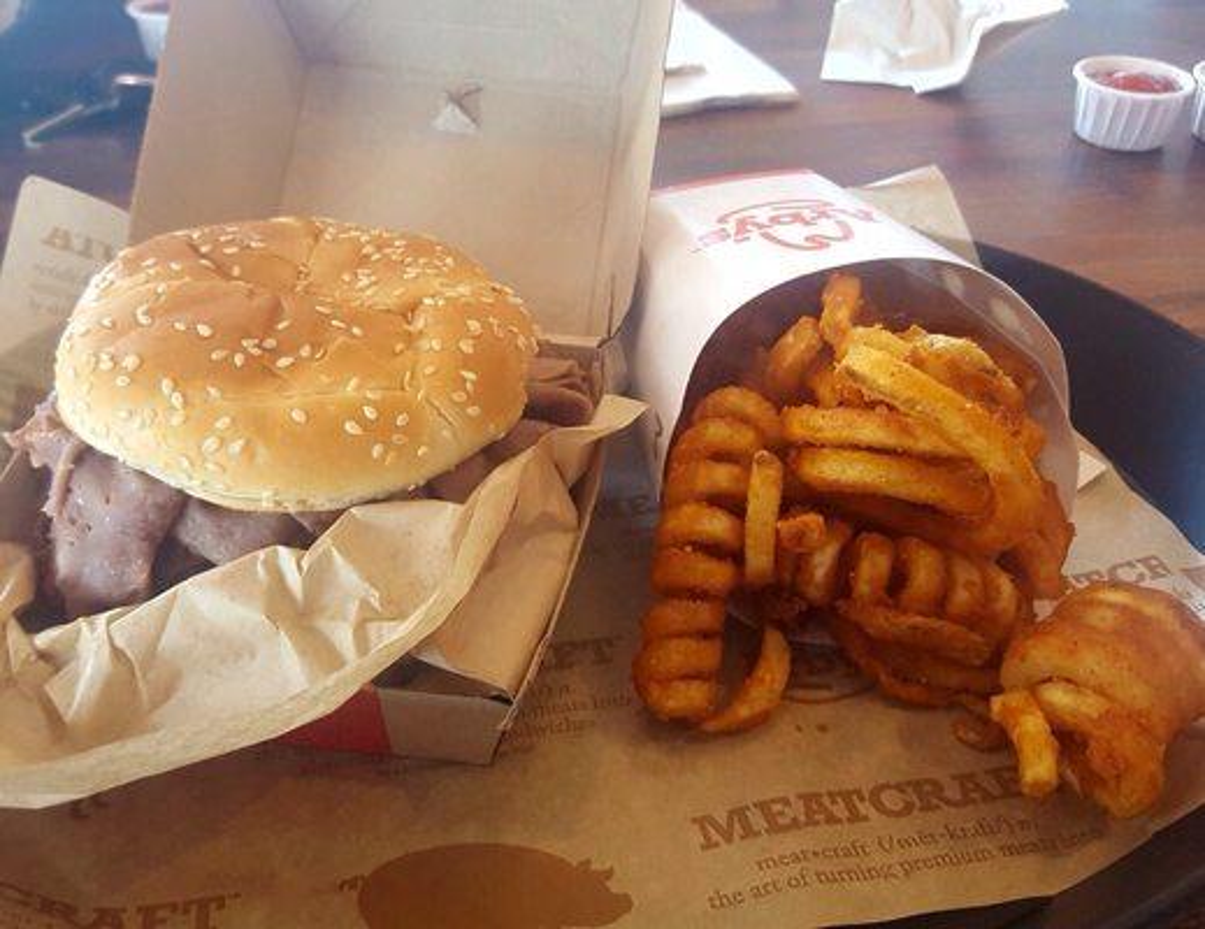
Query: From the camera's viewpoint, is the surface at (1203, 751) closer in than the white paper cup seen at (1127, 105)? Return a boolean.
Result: True
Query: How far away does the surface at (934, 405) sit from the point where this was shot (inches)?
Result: 19.2 inches.
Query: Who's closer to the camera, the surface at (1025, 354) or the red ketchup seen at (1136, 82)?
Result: The surface at (1025, 354).
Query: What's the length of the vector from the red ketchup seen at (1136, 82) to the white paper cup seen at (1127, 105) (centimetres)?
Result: 2.0 centimetres.
